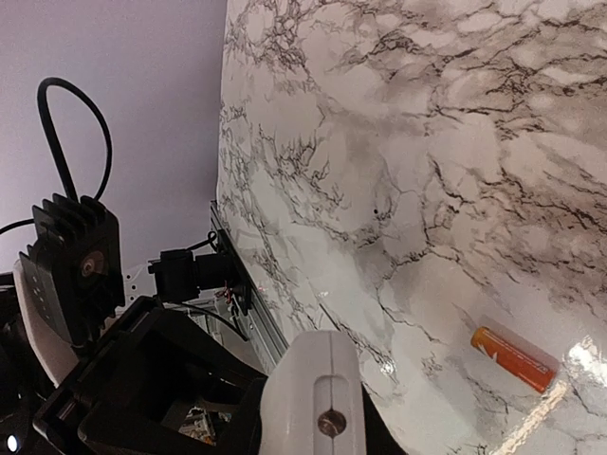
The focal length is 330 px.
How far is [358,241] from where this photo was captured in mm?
222

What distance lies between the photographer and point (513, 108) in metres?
0.107

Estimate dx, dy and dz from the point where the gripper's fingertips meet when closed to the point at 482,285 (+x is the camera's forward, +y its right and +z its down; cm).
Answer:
(3.7, 8.3, -2.3)

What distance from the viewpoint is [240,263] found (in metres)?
0.533

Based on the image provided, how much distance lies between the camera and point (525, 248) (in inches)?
4.31

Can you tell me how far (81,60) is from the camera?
47.8 centimetres

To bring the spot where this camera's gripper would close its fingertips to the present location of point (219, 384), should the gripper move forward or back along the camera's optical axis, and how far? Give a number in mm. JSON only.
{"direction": "forward", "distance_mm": 65}

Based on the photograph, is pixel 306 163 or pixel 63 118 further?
pixel 63 118

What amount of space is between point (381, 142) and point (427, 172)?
0.134ft

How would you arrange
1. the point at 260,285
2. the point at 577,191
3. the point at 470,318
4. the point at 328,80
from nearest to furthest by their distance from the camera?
the point at 577,191
the point at 470,318
the point at 328,80
the point at 260,285

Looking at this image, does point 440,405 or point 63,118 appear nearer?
point 440,405

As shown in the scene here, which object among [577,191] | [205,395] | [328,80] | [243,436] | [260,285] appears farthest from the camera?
[260,285]

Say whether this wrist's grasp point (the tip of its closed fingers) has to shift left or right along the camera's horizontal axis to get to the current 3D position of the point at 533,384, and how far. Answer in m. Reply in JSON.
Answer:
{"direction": "right", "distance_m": 0.093}

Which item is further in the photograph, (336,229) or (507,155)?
(336,229)

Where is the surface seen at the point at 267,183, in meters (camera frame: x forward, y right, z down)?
(0.377, -0.032, -0.048)

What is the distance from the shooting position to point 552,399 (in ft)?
0.306

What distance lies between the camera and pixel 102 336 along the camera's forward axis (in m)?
0.137

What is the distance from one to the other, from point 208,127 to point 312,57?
1.425 ft

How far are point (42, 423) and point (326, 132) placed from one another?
0.833 feet

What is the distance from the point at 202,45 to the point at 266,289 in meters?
0.478

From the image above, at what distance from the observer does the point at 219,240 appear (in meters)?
0.630

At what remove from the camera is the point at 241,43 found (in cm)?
43.3

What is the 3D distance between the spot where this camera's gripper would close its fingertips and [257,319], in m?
0.401

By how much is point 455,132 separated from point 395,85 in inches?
2.04

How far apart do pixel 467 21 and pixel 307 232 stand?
21.5 centimetres

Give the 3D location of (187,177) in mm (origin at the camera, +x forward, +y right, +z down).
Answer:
(670, -233, -101)

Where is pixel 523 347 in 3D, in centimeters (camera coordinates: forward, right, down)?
(11.0, 9.7, 5.2)
